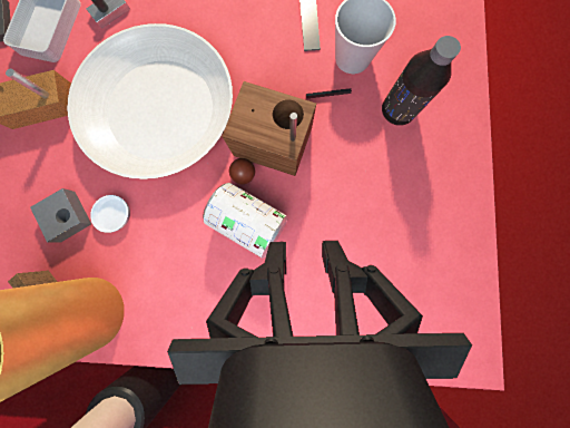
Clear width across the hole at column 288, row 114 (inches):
1.8
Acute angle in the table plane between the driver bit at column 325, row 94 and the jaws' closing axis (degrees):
5
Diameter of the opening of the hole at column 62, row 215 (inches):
0.9
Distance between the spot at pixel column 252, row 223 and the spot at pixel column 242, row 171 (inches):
3.7
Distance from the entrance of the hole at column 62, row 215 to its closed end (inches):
0.7
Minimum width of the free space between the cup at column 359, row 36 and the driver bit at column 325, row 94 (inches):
1.2
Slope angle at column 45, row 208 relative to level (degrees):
0
